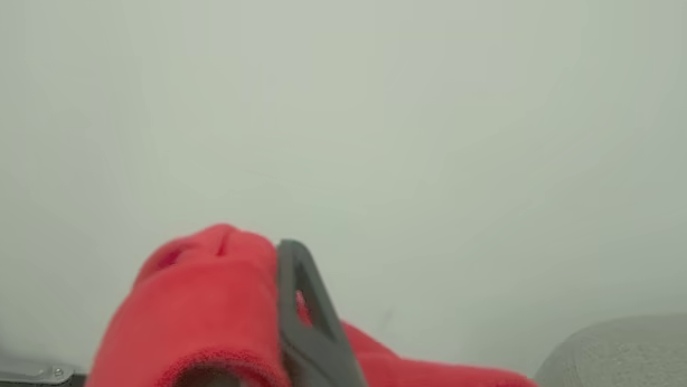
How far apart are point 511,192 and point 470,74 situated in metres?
0.151

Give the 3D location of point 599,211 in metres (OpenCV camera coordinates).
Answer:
(0.297, 0.026, 0.718)

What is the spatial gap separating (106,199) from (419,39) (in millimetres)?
498

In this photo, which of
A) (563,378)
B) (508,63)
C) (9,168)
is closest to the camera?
(563,378)

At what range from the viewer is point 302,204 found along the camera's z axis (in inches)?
30.61

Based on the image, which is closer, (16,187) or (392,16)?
(392,16)

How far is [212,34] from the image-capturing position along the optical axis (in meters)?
0.725

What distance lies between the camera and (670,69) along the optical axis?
0.656 metres

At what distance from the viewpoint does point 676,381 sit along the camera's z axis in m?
0.409

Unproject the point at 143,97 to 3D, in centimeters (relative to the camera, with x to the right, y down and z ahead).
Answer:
(-27.6, -13.5, 76.9)

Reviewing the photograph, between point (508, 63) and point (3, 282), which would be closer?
point (508, 63)

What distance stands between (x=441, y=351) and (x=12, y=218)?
2.361ft

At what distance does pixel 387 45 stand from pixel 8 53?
1.784 feet

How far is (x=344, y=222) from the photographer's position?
77.6 cm

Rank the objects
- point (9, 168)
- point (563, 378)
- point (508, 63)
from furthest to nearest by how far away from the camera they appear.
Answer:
point (9, 168) → point (508, 63) → point (563, 378)

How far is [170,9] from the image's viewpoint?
0.724 metres

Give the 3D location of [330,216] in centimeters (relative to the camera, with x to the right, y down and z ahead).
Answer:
(-1.8, 3.2, 77.6)

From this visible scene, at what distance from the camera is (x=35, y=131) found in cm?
81.2

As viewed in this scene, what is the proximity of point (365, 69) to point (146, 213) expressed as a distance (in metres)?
0.382

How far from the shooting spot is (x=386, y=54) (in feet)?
2.298

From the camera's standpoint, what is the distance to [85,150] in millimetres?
806

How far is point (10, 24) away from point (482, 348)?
81.6 centimetres
